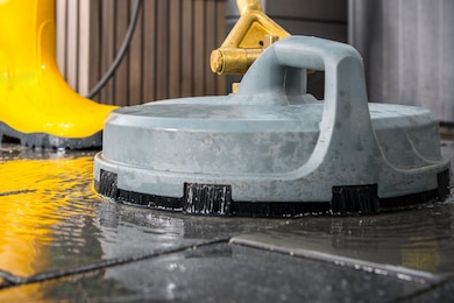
- the yellow rubber boot at (22, 30)-point (395, 72) closer to camera: yellow rubber boot at (22, 30)
- lens-to-round gray cleaning head at (276, 145) distance (metres): 1.10
- point (160, 150) or point (116, 15) farther away: point (116, 15)
- the yellow rubber boot at (22, 30) → the round gray cleaning head at (276, 145) length (metres): 0.59
- range to point (419, 140) (metres): 1.15
- point-to-point distance point (419, 140)–point (116, 15) (metres): 1.00
